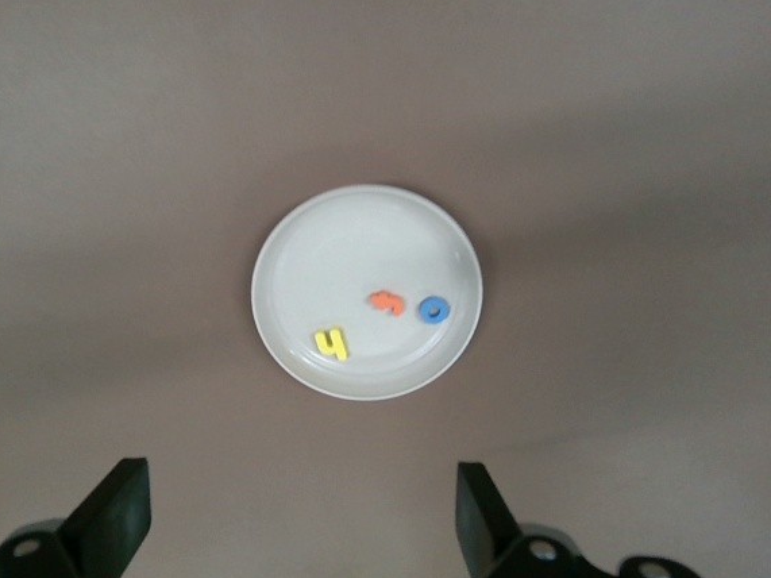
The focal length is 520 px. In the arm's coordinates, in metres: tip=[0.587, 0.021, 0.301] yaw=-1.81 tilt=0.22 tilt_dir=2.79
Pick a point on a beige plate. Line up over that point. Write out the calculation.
Beige plate: pixel (313, 249)
Going straight down, the gripper lands at: (334, 237)
Gap right in the picture ≈ -0.018 m
Gap up in the picture ≈ -0.011 m
Picture right, in the arm's axes = (cos(yaw), sin(yaw)) = (cos(-1.81), sin(-1.81)) = (-0.237, -0.972)
Picture up, in the arm's axes = (-sin(yaw), cos(yaw)) = (0.972, -0.237)
Move = gap right · picture right + gap up · picture up = -0.018 · (-0.237, -0.972) + (-0.011) · (0.972, -0.237) = (-0.006, 0.020) m
Target = tip + move = (0.587, 0.021) + (-0.006, 0.020) = (0.581, 0.041) m
Length of the move = √((-0.006)² + 0.020²) = 0.021 m
Lined up before moving (within 0.02 m)? 0.021 ≥ 0.02, so no
